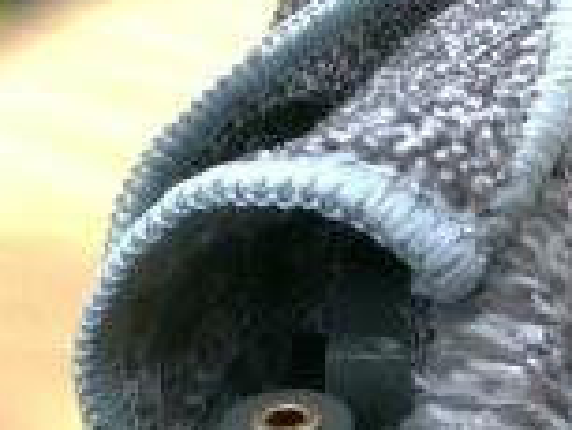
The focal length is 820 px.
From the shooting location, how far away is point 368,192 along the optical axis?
76 mm

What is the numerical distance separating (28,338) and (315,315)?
0.764ft

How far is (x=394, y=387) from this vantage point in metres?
0.072

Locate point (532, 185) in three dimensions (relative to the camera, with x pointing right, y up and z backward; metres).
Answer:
(0.024, 0.003, -0.077)

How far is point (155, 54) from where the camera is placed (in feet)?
1.570

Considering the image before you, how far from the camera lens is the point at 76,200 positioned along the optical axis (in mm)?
373

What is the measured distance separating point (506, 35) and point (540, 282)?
28mm

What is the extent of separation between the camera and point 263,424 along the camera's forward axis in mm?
72

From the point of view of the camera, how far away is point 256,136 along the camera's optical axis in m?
0.098

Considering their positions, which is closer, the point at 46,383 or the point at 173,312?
the point at 173,312

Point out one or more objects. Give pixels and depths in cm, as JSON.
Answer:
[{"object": "cloth", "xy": [476, 244], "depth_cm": 7.4}]

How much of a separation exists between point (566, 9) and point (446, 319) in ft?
0.120

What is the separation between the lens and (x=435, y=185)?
0.250 ft

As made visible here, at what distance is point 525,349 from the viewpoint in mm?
71

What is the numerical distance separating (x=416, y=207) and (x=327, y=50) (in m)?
0.031

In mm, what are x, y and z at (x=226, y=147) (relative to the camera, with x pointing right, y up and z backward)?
(-7, 8, -98)
